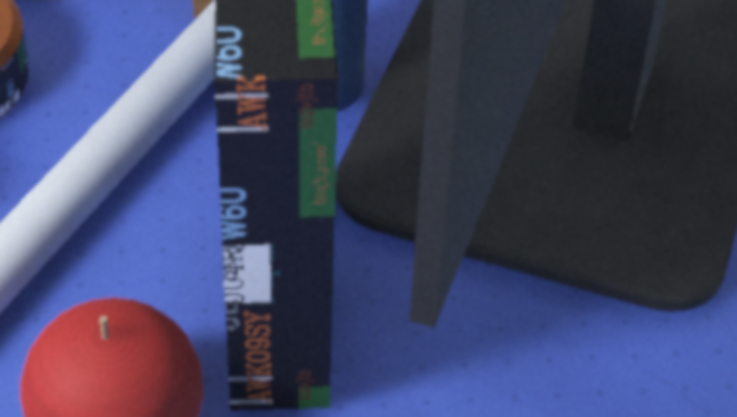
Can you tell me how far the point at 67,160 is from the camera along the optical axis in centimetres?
69.8

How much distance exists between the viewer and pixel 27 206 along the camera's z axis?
67.9 cm

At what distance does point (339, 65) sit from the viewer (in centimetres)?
73.6

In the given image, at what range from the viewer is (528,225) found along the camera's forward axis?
702mm

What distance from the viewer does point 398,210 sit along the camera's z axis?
705 millimetres

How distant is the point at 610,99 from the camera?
0.72 m

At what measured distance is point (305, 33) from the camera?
1.736 feet
